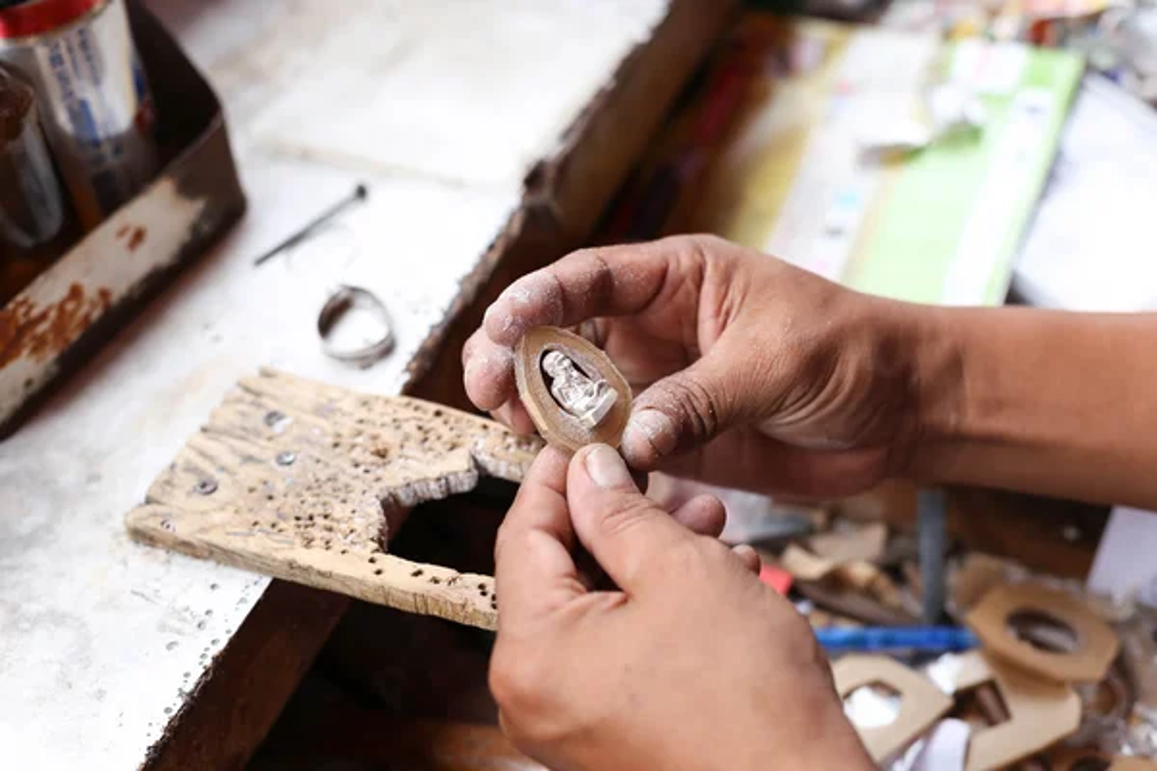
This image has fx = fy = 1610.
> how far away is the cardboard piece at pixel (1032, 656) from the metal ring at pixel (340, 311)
28.2 centimetres
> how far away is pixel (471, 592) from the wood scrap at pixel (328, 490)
6.0 centimetres
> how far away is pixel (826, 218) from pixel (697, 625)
26.8 centimetres
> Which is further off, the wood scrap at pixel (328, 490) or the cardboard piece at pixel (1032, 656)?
Farther: the cardboard piece
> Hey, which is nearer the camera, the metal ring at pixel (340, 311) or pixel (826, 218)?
Should be the metal ring at pixel (340, 311).
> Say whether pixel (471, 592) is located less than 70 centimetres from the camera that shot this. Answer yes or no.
yes
